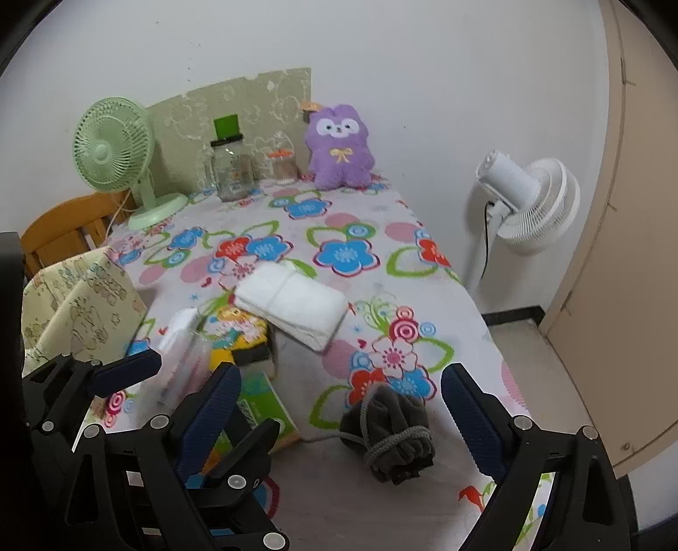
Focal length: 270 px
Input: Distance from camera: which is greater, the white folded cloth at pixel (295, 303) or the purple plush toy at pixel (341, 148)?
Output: The purple plush toy.
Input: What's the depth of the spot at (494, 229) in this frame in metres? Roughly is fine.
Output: 0.61 m.
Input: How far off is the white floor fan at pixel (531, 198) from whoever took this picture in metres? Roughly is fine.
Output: 0.51 m.
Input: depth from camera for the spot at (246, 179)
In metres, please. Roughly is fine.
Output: 0.53 m.
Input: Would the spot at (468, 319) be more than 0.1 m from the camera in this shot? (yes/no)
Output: Yes.
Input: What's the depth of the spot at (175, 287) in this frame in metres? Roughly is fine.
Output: 0.30 m.
